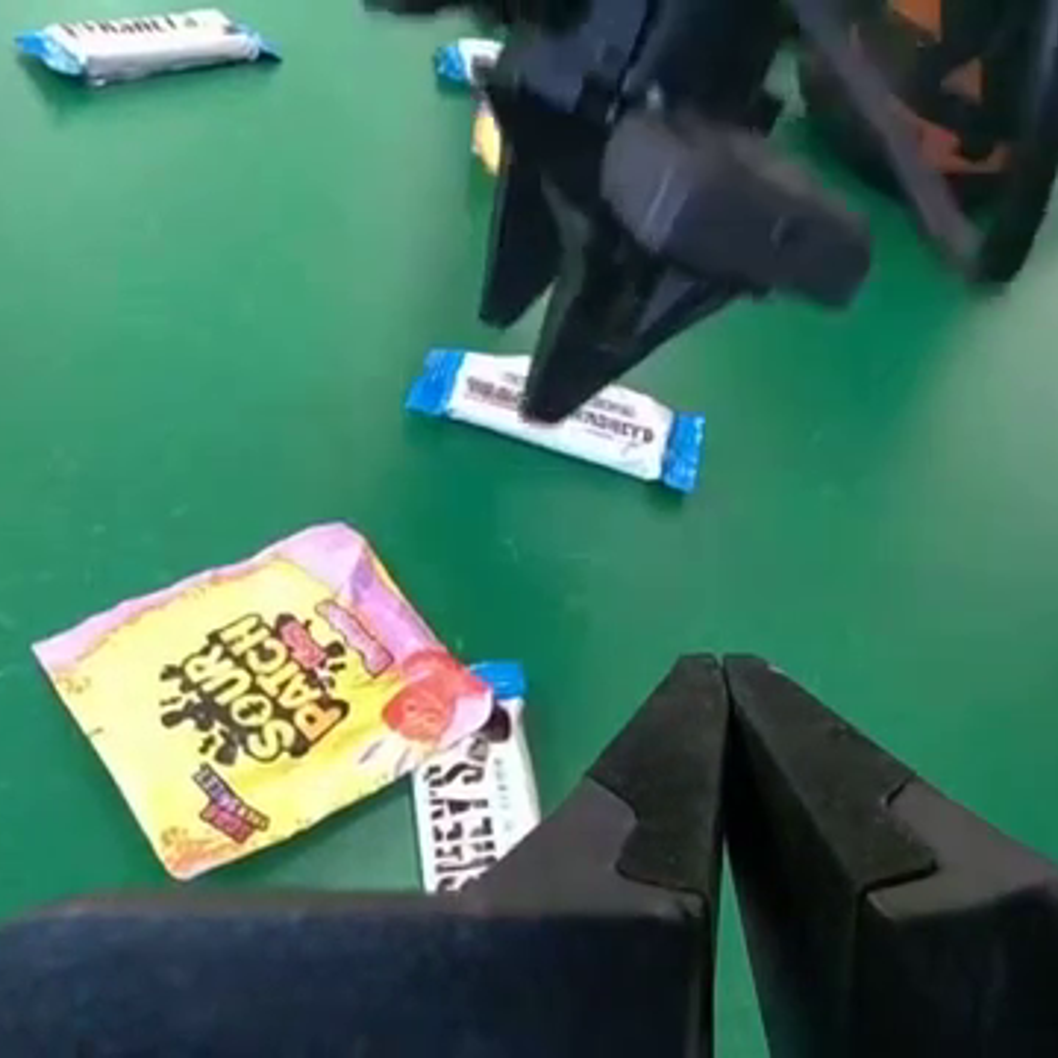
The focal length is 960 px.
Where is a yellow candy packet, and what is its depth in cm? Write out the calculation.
Location: (265, 689)
Opposite edges: (108, 770), (409, 608)
Size in pixels = sqrt((409 - 108)^2 + (770 - 608)^2) = 342 px
Physical size: about 7.6 cm
Distance = focal length * physical size / size in pixels = 960 * 7.6 / 342 = 21.3 cm
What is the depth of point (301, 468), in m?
0.275
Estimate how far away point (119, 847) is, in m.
0.201
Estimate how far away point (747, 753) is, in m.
0.085
